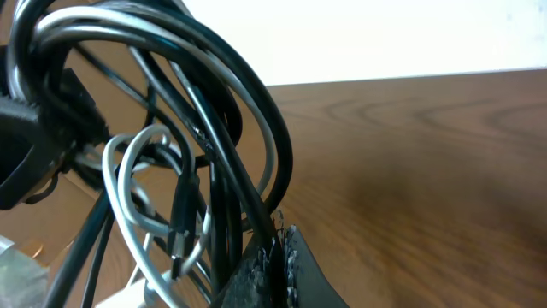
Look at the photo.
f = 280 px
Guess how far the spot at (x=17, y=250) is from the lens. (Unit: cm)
75.3
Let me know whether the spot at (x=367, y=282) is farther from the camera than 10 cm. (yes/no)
Yes.
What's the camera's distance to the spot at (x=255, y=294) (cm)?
6.1
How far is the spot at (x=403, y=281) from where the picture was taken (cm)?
27.0
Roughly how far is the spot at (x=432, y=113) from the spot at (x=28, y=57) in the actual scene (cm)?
45.9
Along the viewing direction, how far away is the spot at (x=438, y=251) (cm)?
27.3
